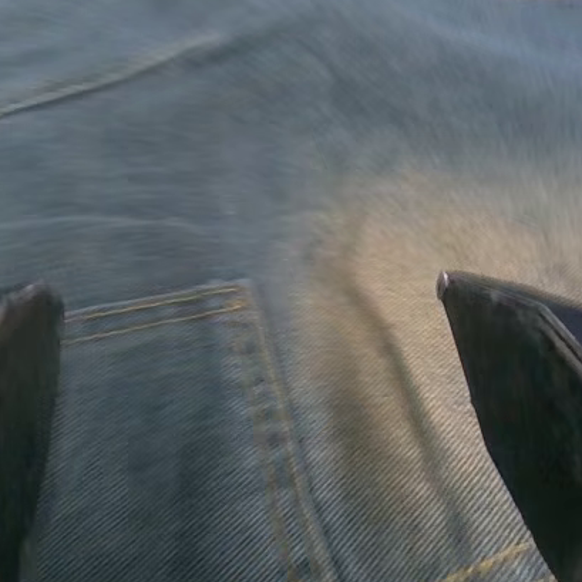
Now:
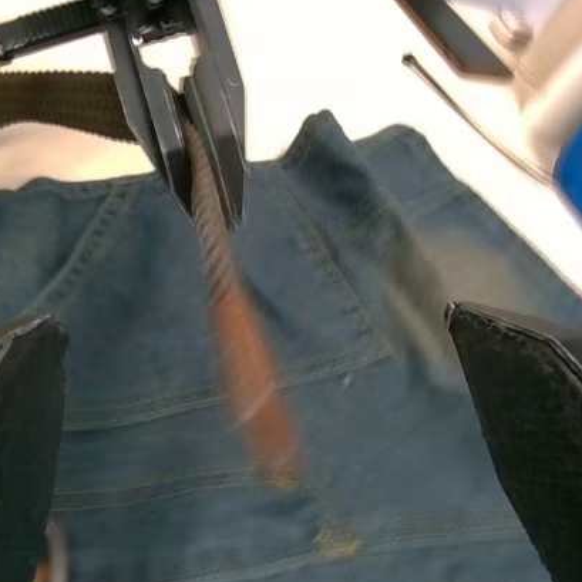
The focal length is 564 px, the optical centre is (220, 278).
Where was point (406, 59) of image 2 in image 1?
out of view
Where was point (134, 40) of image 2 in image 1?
out of view
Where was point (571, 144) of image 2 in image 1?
out of view
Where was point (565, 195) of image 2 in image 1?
out of view
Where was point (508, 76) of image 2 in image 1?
out of view
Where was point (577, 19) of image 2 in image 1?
out of view
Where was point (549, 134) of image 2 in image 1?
out of view
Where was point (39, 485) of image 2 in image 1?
on the gripper
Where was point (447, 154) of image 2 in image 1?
out of view
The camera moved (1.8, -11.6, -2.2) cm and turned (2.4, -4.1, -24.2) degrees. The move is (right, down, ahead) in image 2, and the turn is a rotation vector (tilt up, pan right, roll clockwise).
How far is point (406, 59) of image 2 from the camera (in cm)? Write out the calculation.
Match in image 1: out of view, so can't triangulate
Depth ≈ 53.8 cm
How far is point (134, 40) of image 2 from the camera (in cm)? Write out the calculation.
Match in image 1: out of view, so can't triangulate
Depth ≈ 17.8 cm
